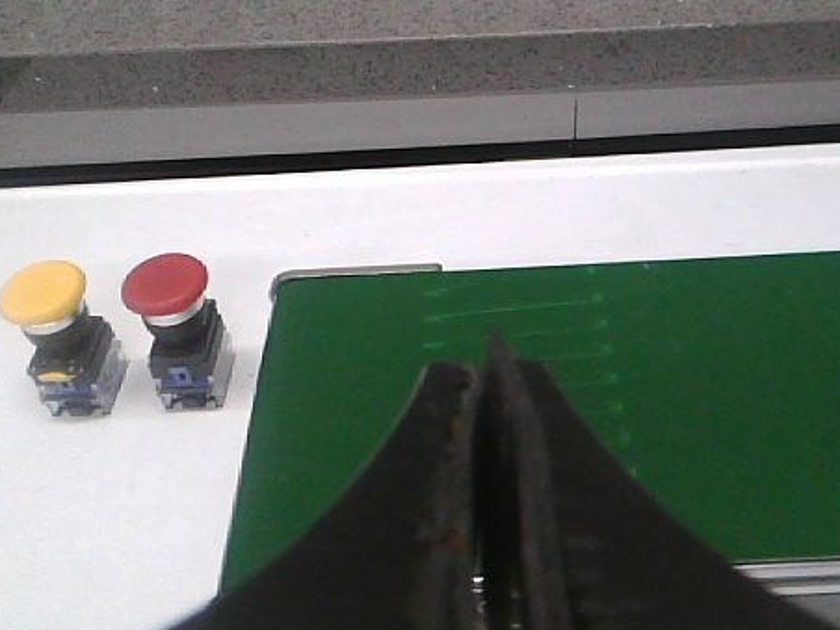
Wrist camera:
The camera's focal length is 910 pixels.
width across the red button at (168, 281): 3.8 centimeters
